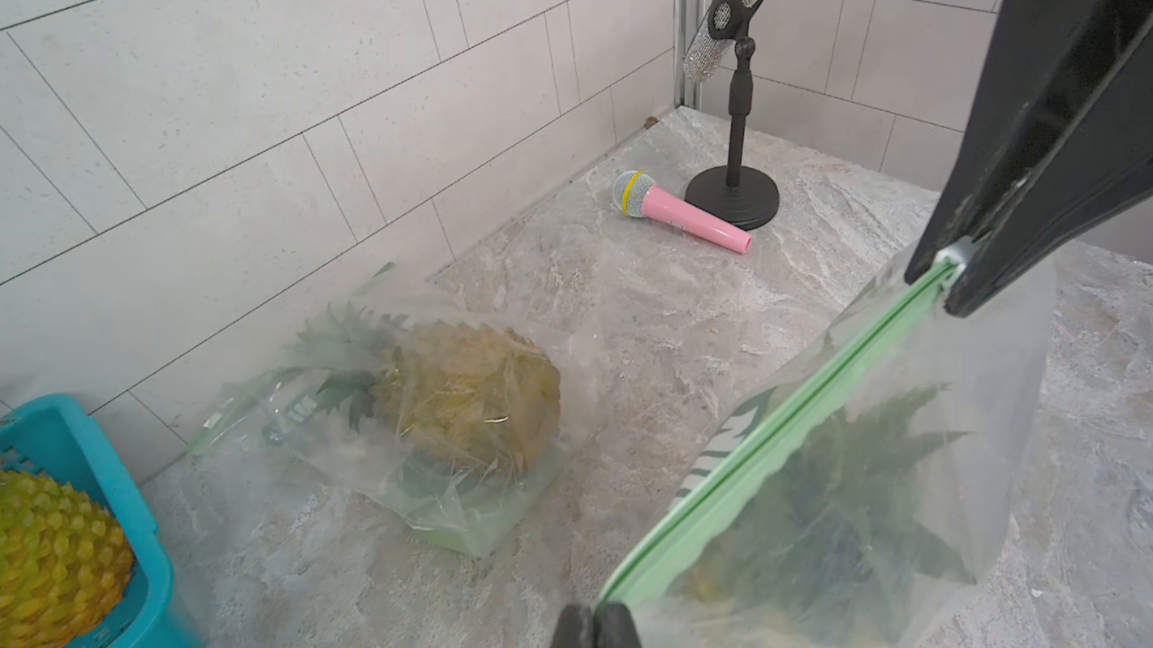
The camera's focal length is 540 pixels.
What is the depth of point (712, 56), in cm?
58.5
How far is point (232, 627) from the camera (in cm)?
39.6
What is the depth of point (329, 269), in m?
0.572
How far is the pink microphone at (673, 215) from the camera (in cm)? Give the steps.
True size ≈ 16.7 cm
Edges: (615, 182), (740, 253)
Apparent size = sqrt((740 - 615)^2 + (253 - 182)^2) = 144 px
Depth = focal length * true size / apparent size = 540 * 16.7 / 144 = 62.6 cm
